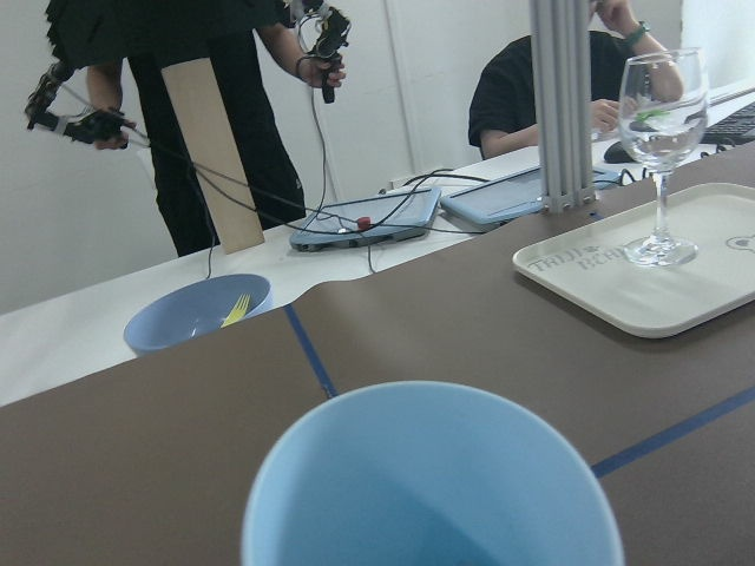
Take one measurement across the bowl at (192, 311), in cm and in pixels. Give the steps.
Real span: about 19.5 cm
Opposite edges: (124, 335), (269, 284)
Span in the image = sqrt((269 - 124)^2 + (335 - 284)^2) = 154 px
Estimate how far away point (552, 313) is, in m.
0.518
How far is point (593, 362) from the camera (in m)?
0.438
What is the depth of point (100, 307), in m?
1.091
